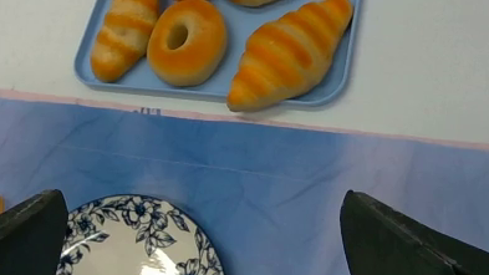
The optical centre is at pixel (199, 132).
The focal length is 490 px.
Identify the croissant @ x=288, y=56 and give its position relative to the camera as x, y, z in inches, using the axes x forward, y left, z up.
(17.0, -3.1, 2.6)

